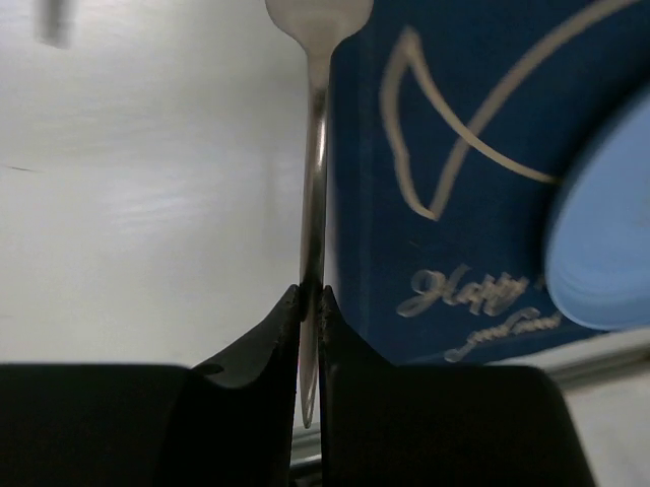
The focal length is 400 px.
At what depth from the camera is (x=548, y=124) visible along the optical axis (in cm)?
20.9

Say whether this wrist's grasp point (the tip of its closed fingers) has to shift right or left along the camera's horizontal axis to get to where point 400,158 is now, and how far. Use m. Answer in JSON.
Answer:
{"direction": "right", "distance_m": 0.044}

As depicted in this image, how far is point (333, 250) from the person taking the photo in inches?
8.98

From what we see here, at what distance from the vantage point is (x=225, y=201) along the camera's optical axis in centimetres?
19.8

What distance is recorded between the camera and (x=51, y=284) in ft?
0.67

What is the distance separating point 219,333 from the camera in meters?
0.25

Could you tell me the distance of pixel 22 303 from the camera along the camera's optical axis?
207mm

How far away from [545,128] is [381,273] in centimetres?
11.9

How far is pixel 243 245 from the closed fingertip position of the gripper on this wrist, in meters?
0.08

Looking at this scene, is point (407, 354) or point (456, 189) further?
point (407, 354)

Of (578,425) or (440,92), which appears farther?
(578,425)

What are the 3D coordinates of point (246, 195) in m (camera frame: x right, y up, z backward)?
(-0.039, 0.026, -0.198)

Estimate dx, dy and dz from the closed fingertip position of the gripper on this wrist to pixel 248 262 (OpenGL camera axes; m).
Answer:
(-0.036, 0.008, -0.072)

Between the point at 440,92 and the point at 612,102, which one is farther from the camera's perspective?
the point at 612,102

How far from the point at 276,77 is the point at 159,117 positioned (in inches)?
2.09

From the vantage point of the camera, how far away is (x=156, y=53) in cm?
15.7

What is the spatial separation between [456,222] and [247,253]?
12.2cm

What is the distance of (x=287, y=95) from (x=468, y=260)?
15.2 centimetres

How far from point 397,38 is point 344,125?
0.04m

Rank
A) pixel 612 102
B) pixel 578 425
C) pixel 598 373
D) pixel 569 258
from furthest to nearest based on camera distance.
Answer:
pixel 578 425 > pixel 598 373 > pixel 569 258 > pixel 612 102

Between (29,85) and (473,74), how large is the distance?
188 millimetres

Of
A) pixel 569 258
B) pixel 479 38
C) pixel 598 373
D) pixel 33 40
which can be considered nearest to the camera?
pixel 33 40

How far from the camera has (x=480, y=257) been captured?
25.4cm

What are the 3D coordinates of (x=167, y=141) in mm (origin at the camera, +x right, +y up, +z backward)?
(-70, 47, -176)

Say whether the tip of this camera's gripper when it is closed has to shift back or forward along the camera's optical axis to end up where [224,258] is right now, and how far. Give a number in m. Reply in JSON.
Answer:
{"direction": "forward", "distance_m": 0.067}

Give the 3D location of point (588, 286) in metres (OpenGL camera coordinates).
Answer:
(0.184, -0.028, -0.276)

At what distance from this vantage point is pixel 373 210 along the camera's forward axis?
0.22 m
